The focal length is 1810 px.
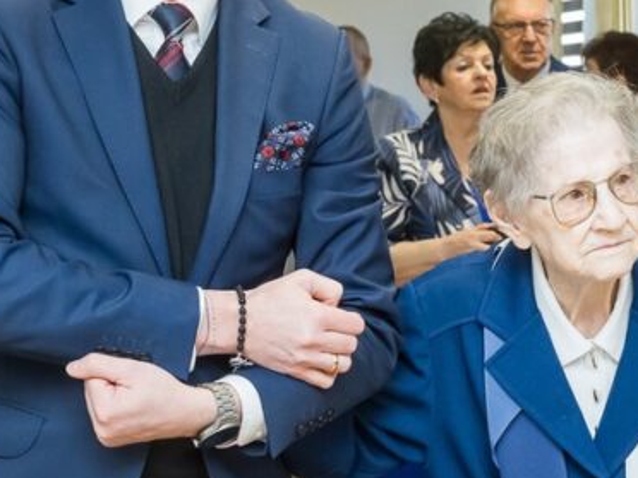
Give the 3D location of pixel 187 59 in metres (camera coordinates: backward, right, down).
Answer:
(-1.99, -0.14, -0.20)

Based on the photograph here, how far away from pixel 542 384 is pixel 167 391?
0.59m

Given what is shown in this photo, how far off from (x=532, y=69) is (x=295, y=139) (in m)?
3.34

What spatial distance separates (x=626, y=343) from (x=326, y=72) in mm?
533

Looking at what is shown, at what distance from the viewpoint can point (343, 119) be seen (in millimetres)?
2059

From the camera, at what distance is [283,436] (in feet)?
6.21

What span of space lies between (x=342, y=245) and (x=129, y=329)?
315 mm

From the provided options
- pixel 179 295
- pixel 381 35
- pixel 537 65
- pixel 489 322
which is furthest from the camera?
pixel 381 35

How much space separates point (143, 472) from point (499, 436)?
497 mm

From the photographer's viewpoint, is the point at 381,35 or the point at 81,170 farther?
the point at 381,35

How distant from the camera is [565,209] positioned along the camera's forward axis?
2.21m

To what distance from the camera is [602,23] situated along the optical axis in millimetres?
9945

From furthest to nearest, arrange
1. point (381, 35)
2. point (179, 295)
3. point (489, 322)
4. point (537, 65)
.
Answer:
point (381, 35) → point (537, 65) → point (489, 322) → point (179, 295)

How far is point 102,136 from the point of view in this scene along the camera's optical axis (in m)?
1.89

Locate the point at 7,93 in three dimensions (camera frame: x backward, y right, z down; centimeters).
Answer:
(-189, -32, -15)

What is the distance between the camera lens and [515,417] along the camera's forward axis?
2.21 metres

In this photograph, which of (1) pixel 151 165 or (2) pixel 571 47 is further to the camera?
(2) pixel 571 47

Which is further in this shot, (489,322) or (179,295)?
(489,322)

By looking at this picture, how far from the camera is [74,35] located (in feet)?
6.28

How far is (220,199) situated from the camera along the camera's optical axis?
193cm

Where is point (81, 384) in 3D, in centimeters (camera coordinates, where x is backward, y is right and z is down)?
(-192, -25, 15)

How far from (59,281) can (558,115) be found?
2.39ft

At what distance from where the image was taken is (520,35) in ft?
17.0
